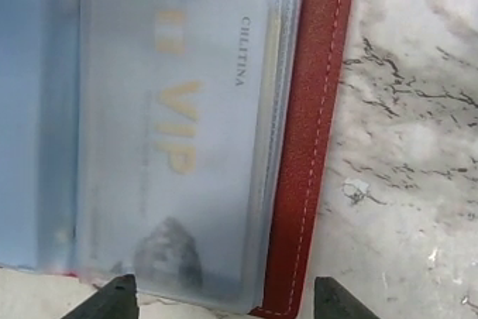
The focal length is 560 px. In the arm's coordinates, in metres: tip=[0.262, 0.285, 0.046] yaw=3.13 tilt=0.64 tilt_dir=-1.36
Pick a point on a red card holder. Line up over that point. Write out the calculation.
Red card holder: at (320, 30)
Where the gripper would land: (237, 266)
Gap right in the picture ≈ 0.024 m
Gap up in the picture ≈ 0.068 m
Picture right, in the arm's axes = (cos(yaw), sin(yaw)) = (cos(3.13), sin(3.13)) = (-1.000, 0.012)
Picture up, in the arm's axes = (-sin(yaw), cos(yaw)) = (-0.012, -1.000)
Move = gap right * picture right + gap up * picture up = 0.024 * (-1.000, 0.012) + 0.068 * (-0.012, -1.000) = (-0.025, -0.068) m
New position = tip + move = (0.262, 0.285) + (-0.025, -0.068) = (0.237, 0.217) m
Length of the move = sqrt((-0.025)^2 + (-0.068)^2) = 0.072 m
Lined up before the move (within 0.02 m)? 0.072 >= 0.02, so no
